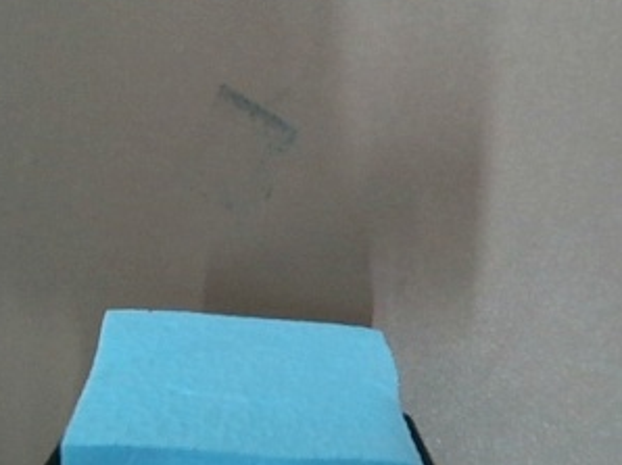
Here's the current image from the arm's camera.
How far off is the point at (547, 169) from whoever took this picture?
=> Approximately 17.6 centimetres.
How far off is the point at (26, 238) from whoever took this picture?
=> Approximately 18.7 centimetres.
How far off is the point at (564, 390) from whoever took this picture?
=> Approximately 18.6 centimetres.
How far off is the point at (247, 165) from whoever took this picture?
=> Approximately 18.0 centimetres.
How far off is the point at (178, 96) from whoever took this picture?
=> Approximately 17.8 centimetres.
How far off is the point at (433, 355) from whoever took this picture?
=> Approximately 18.6 centimetres.
